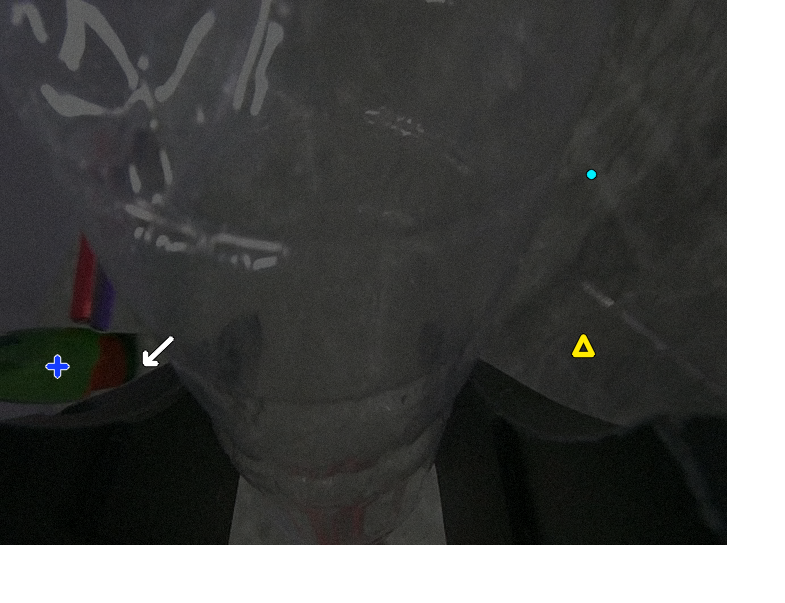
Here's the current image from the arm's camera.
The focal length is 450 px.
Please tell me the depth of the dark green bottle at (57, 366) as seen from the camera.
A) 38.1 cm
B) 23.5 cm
A
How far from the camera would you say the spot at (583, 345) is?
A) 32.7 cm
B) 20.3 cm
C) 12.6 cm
B
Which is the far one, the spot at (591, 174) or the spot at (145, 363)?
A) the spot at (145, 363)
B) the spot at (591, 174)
A
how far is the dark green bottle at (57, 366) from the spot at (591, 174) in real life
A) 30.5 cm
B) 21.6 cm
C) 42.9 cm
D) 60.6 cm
C
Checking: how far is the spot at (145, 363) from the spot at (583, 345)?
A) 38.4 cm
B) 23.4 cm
A
